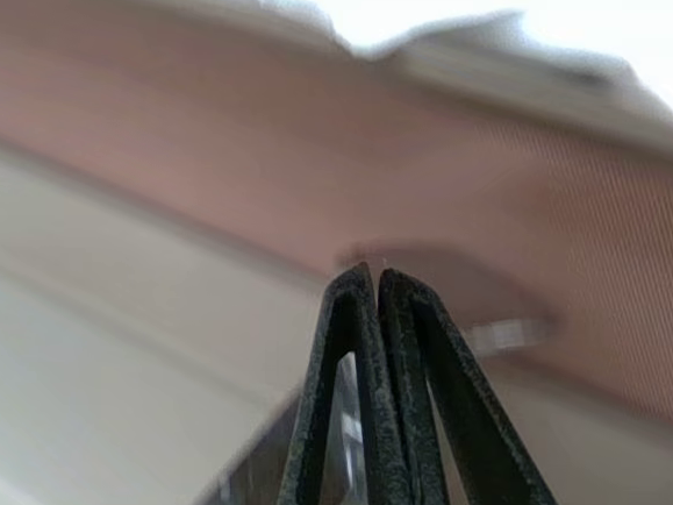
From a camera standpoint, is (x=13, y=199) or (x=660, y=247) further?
(x=13, y=199)

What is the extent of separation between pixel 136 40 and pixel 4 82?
0.12 meters

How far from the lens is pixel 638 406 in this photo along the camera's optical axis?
28.2cm

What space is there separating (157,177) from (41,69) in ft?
0.27

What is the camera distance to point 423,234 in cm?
29.9

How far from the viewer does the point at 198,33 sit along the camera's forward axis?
31.0 cm

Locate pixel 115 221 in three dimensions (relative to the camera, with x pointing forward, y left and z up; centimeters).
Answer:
(39.6, 11.8, 1.6)

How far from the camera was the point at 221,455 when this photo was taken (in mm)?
373

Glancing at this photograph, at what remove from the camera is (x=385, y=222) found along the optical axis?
1.008 feet

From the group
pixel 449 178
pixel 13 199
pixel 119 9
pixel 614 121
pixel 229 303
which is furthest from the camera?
pixel 13 199

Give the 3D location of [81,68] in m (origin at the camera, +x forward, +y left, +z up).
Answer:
(0.364, 0.123, 0.088)

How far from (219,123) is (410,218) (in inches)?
3.84

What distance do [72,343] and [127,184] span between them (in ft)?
0.36

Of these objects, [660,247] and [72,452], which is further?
[72,452]

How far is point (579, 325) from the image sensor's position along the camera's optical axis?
279mm

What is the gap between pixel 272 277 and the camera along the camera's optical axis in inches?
13.78

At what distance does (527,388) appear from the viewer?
0.29 metres

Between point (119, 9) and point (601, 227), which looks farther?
point (119, 9)

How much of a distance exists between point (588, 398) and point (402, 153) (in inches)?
4.72

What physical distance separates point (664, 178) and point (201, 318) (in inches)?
9.77

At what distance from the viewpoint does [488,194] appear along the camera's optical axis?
27.3 centimetres

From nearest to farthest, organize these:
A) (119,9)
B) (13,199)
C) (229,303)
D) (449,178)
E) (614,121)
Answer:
(614,121), (449,178), (119,9), (229,303), (13,199)

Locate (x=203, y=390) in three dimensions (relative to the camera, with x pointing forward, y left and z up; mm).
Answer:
(404, 74, -77)
